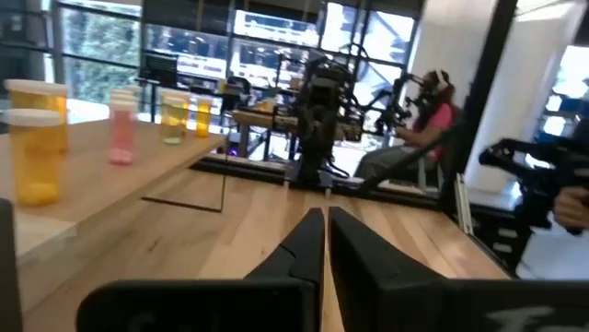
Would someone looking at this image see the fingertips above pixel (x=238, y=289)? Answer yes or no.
Yes.
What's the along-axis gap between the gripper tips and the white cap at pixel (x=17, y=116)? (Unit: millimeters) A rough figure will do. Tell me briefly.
Around 86 mm to go.
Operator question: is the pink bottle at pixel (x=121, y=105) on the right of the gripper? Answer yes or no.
no
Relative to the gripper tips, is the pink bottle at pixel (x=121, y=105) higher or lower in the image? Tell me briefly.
In the image, the pink bottle at pixel (x=121, y=105) appears higher than the gripper tips.
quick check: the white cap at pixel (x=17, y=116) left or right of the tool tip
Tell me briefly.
Looks like left.
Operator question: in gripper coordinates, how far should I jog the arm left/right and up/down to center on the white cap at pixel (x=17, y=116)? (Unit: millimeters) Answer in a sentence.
Shift 184 mm to the left and 23 mm up.
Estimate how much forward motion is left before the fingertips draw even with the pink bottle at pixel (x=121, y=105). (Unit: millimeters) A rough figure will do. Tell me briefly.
About 191 mm along the axis.
